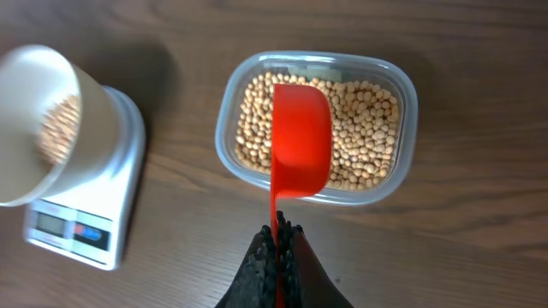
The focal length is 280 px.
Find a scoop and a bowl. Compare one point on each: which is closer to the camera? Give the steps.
Scoop: pixel (301, 116), depth ≈ 12.4 cm
Bowl: pixel (40, 78), depth ≈ 32.8 cm
Compare the depths: 12.4 < 32.8
Answer: scoop
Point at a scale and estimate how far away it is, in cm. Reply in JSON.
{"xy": [77, 222], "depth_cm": 34.7}
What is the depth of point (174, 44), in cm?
37.4
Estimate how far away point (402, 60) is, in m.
0.282
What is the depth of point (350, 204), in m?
0.208
